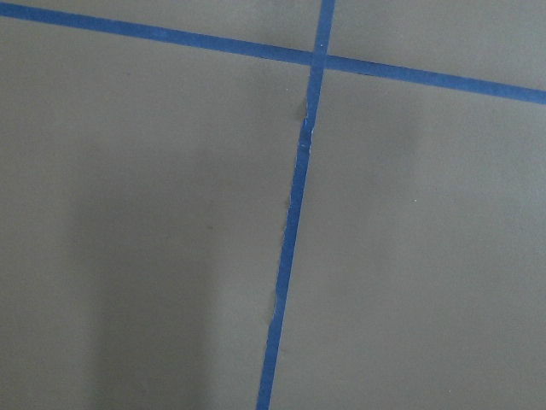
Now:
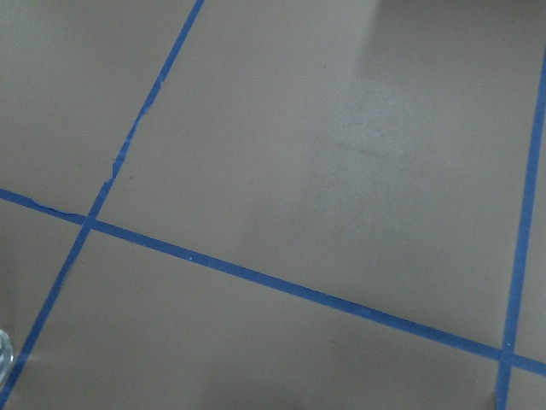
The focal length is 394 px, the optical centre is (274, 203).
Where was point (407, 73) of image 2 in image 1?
out of view
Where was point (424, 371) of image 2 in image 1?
[234, 90]
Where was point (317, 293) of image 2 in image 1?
[104, 22]
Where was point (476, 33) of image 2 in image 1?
out of view
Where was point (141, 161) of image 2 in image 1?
out of view
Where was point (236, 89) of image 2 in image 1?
out of view
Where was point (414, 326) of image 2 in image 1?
[220, 43]
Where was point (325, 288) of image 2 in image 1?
[113, 14]
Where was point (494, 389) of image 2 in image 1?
[309, 97]
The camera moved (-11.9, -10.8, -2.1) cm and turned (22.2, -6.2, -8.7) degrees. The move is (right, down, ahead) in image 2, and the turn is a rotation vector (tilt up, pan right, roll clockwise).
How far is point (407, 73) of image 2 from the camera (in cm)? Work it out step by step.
Same point in image 1: out of view, so can't triangulate
Depth ≈ 42.8 cm
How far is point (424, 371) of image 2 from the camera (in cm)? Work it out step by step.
Same point in image 1: (234, 90)
Lens distortion: small
Without the rotation = (234, 90) rotated by (-22.2, 6.2, 8.7) degrees = (283, 244)
Shift in x = 283 − 424 = -141 px
Pixels from centre = 283 − 274 = 9 px
Depth = (focal length × move right − pixels from centre × move ahead) ÷ shift = (394 × (-11.9) − 9 × (-2.1)) ÷ (-141) = (-4688.6 − (-18.9)) ÷ (-141) = -4669.7 ÷ (-141) = 33.1 cm
